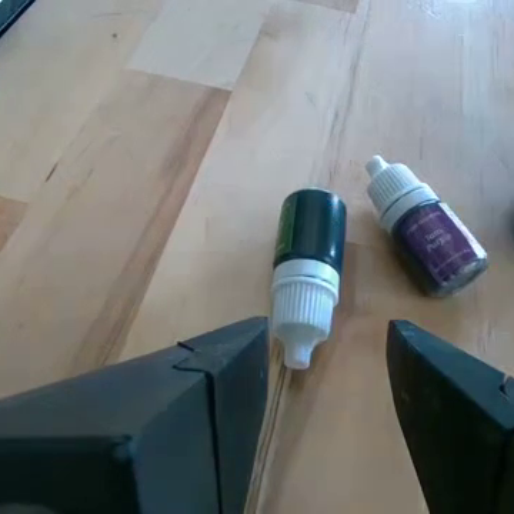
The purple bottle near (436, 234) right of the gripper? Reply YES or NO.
YES
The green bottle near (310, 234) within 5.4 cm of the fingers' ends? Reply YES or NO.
YES
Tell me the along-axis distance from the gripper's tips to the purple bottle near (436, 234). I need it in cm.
3
